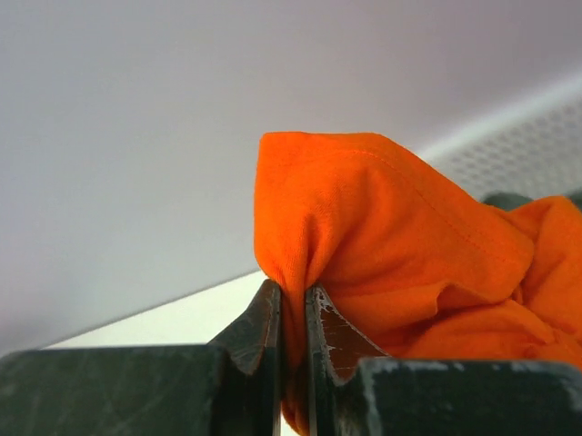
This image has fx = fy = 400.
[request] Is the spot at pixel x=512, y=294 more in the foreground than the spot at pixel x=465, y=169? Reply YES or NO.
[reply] YES
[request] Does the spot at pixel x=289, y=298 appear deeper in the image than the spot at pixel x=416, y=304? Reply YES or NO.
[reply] NO
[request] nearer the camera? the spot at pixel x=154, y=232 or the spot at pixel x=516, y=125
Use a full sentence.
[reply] When the spot at pixel x=154, y=232 and the spot at pixel x=516, y=125 are compared by distance to the camera, the closer is the spot at pixel x=516, y=125.
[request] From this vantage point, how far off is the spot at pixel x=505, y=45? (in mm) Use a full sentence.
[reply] The distance between the lens and the spot at pixel x=505, y=45 is 278 mm.
